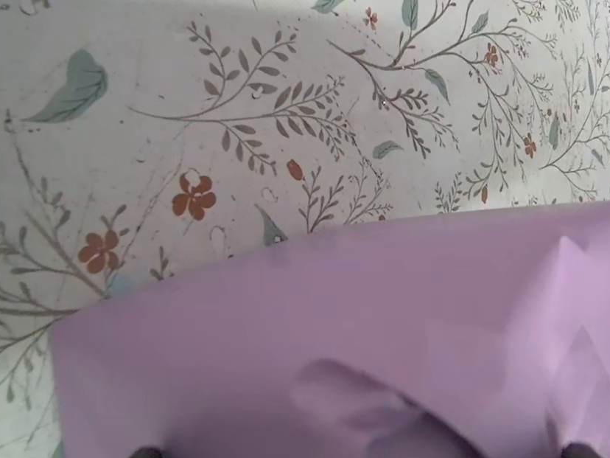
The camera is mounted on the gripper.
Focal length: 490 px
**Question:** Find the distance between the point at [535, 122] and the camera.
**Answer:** Approx. 0.340 meters.

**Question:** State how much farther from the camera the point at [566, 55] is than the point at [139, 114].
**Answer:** Approx. 0.207 meters.

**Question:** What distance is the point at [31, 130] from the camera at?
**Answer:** Approx. 0.152 meters.

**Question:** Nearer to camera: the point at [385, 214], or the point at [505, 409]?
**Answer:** The point at [505, 409].

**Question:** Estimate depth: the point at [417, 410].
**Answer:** Approx. 0.087 meters.

